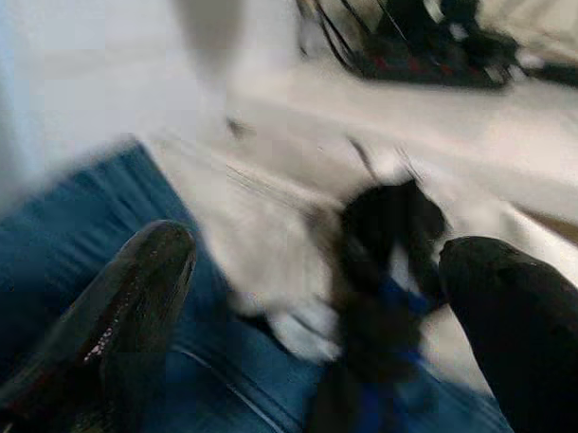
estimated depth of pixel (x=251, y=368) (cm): 18
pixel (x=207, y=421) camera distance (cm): 16
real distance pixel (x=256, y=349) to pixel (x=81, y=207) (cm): 11
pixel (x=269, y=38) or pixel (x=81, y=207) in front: pixel (x=81, y=207)
